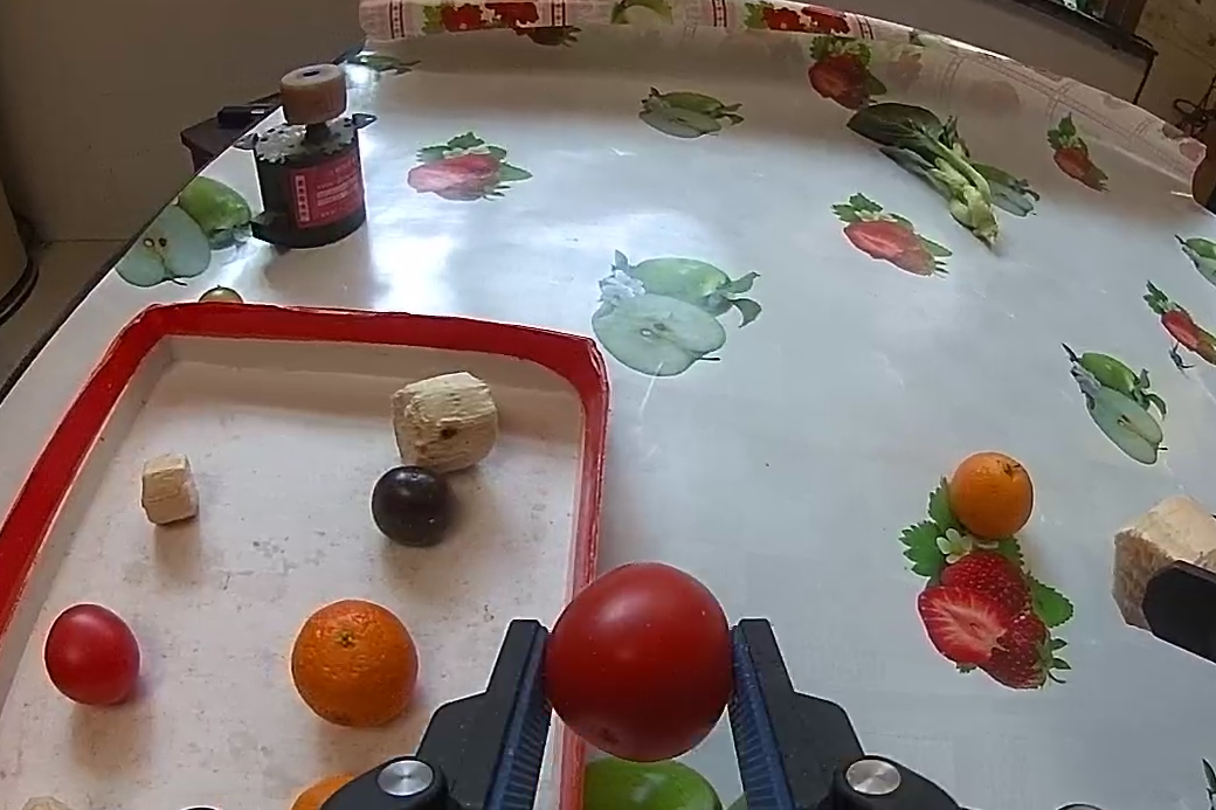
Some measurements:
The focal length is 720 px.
From the camera's point of view, is the tablecloth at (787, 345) or the loose orange farther away? Reply in plain English.
It would be the tablecloth.

Is the red tomato at (638, 662)'s width under 1.6 cm? Return a boolean.
false

Of the pale block and the small tomato at (90, 652), which one is farther from the camera? Reply in plain English.
The small tomato is deeper.

What depth would a depth sensor at the camera report for the dark plum? I need it in centimetres. Reply in plain English.
Close to 22 cm.

